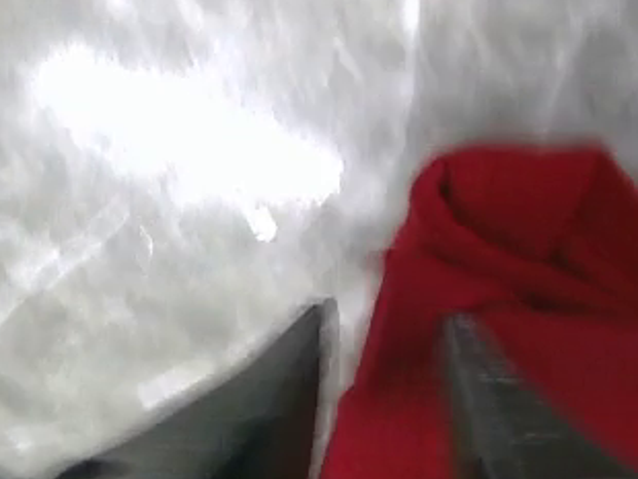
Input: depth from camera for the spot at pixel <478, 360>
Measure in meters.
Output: 0.113m or so.
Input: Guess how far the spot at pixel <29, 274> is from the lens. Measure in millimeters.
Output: Looks like 218mm.
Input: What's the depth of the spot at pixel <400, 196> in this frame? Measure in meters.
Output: Looks like 0.191m.
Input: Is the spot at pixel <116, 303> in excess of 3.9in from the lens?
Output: Yes.
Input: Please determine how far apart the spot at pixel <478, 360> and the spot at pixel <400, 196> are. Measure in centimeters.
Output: 8.3cm
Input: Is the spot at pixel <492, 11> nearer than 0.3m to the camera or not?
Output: Yes.
